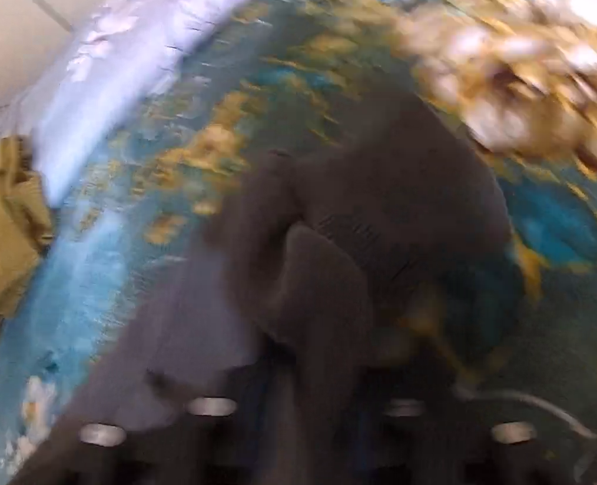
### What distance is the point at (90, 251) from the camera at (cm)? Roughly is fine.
29cm.

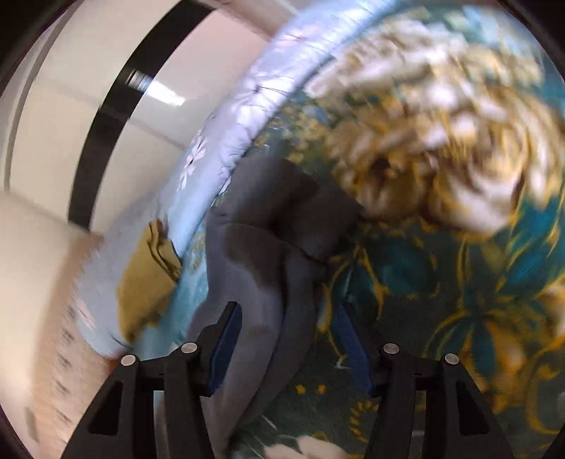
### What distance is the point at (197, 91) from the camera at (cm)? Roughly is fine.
108cm.

